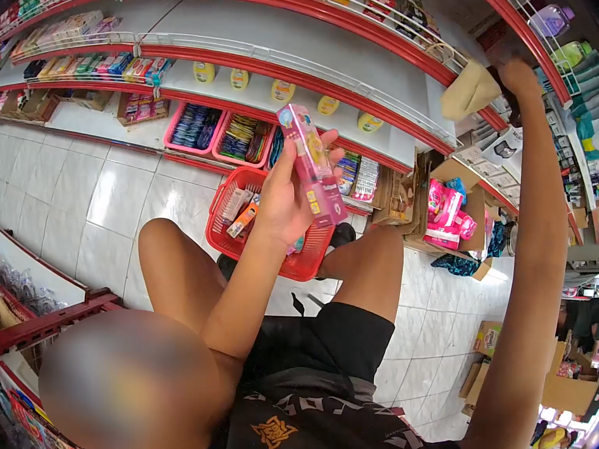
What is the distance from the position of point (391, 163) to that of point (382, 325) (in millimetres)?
519

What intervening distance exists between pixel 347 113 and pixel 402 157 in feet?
0.783

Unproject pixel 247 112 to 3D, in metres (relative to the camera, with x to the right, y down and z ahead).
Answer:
(-0.147, -0.324, 0.627)

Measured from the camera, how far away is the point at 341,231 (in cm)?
102.8

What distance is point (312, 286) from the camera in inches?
39.74

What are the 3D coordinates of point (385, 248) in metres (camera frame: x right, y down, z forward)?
(0.199, 0.056, 0.529)

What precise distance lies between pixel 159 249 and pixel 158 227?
1.92 inches

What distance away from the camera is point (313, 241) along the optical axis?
975 mm

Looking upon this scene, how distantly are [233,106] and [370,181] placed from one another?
61.6cm

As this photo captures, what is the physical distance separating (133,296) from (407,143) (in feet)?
3.952

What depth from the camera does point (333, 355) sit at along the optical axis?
0.420 meters

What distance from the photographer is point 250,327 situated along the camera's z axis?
33.0 cm

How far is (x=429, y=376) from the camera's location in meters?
1.149

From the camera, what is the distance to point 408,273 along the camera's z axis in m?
1.166

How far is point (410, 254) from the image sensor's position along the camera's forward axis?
1.175m

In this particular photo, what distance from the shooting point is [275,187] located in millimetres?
277

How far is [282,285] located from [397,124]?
728 millimetres

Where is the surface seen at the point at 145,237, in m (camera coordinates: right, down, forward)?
(-0.295, 0.025, 0.392)
